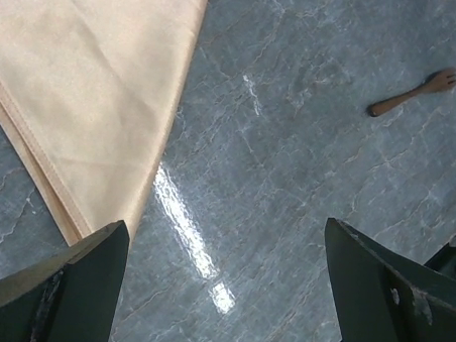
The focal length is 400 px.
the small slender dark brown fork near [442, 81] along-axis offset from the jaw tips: 31 cm
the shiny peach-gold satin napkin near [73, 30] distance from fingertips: 21 cm
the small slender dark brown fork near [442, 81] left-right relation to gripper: right
